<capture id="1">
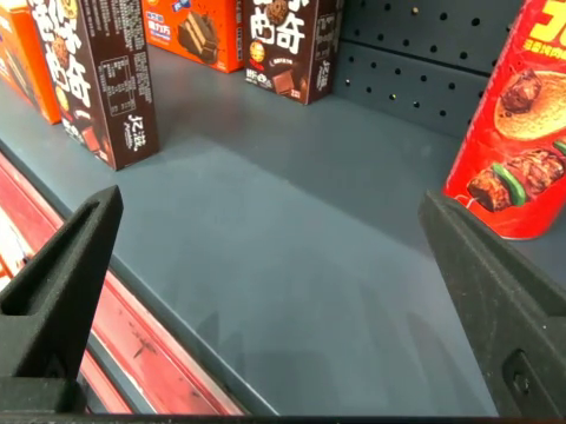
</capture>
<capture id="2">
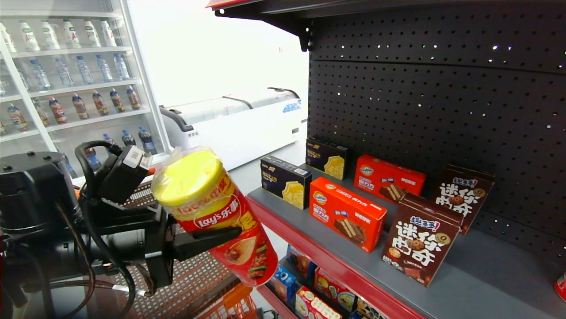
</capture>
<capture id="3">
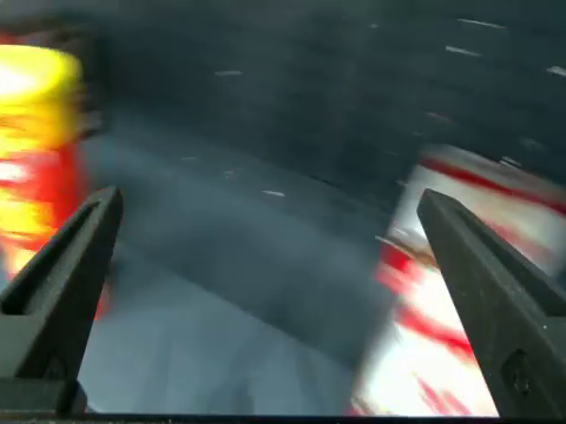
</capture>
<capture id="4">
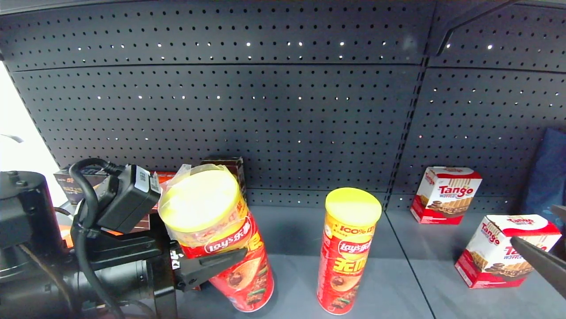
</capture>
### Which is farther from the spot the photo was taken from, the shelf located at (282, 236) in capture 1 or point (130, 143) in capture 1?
It would be point (130, 143) in capture 1.

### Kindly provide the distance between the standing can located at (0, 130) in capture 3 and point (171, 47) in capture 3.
My estimate is 0.272 m.

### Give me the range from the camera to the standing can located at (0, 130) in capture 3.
0.193 m, roughly.

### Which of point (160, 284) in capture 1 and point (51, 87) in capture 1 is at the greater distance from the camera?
Point (51, 87) in capture 1 is deeper.

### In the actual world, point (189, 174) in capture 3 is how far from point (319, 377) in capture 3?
The distance is about 0.303 m.

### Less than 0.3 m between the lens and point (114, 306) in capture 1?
Yes.

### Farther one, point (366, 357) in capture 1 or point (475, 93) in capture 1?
Point (475, 93) in capture 1 is further away.

